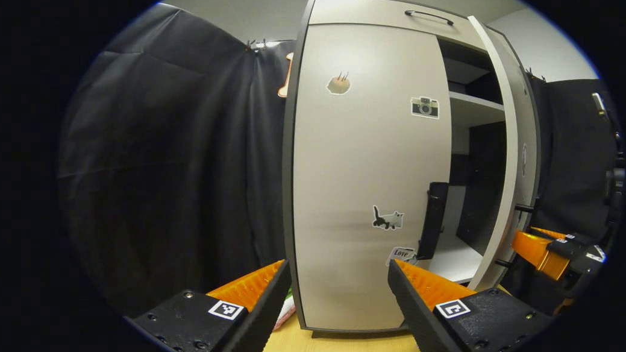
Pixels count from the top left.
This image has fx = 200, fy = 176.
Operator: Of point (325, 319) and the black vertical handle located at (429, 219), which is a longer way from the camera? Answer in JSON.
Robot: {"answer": "point (325, 319)"}
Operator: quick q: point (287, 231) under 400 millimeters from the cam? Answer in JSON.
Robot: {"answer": true}
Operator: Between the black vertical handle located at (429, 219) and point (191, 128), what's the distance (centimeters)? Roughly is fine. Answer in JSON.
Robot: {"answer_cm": 69}
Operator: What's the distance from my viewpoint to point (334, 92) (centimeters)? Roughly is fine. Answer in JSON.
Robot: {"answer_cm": 26}
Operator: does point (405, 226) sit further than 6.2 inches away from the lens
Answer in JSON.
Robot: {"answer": true}
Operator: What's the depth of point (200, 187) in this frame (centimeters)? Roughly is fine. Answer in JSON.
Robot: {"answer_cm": 59}
